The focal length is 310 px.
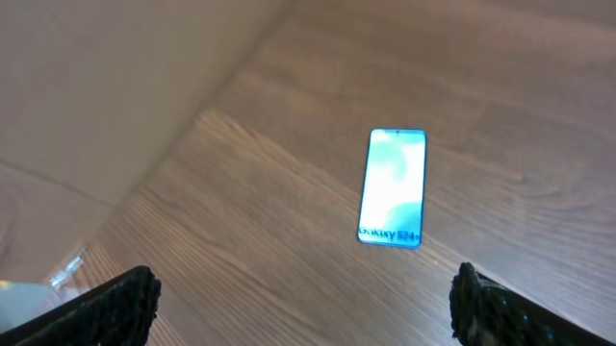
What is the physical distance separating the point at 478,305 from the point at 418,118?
389 millimetres

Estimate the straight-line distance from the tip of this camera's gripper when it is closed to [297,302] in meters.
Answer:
0.314

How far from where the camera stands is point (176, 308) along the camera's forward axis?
0.423m

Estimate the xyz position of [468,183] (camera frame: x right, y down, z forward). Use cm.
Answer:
(19.7, 1.2, 38.5)

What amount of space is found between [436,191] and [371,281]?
137 millimetres

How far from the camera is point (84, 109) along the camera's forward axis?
1.356 ft

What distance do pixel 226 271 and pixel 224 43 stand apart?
0.377m

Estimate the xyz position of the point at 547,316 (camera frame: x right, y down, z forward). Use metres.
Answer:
(0.049, 0.030, 0.064)

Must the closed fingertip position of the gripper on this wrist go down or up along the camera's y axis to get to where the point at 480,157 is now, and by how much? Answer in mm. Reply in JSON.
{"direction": "up", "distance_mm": 54}

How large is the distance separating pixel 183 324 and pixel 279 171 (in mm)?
243

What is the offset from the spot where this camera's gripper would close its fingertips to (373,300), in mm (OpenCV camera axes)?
(76, 113, 266)

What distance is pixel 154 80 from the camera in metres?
0.472

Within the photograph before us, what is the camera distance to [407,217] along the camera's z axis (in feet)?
1.245

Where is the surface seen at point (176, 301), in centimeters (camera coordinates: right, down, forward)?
(-18.1, 17.6, 42.7)

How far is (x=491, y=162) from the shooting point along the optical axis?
0.388 meters

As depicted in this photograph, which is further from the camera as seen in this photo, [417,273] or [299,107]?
[299,107]

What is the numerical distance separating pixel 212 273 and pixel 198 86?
31.2 cm

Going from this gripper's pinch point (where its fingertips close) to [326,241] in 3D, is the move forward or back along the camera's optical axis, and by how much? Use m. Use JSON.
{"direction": "forward", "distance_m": 0.308}

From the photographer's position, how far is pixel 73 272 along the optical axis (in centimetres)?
49.2

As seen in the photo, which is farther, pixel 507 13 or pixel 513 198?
pixel 507 13

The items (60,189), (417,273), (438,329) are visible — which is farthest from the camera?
(60,189)

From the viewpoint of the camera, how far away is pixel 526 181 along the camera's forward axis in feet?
1.208

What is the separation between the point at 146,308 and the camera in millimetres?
91

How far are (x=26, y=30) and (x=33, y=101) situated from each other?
8.0cm

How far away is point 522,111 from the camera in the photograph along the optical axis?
0.403 m

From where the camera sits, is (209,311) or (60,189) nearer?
(209,311)

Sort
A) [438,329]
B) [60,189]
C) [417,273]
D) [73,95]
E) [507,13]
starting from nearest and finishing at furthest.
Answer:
[438,329] → [417,273] → [73,95] → [60,189] → [507,13]
